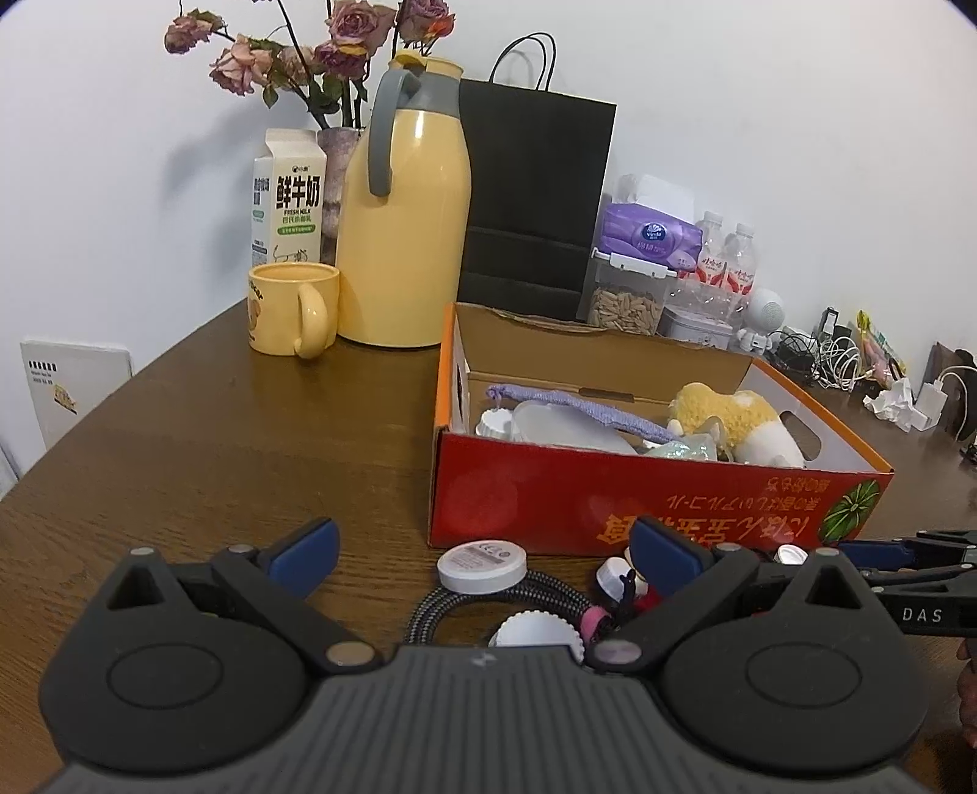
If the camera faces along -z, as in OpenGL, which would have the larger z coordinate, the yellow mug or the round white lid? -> the round white lid
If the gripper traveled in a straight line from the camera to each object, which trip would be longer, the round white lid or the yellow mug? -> the yellow mug
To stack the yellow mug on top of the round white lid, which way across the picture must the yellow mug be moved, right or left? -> right
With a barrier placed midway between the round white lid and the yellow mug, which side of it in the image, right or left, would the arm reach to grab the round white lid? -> right
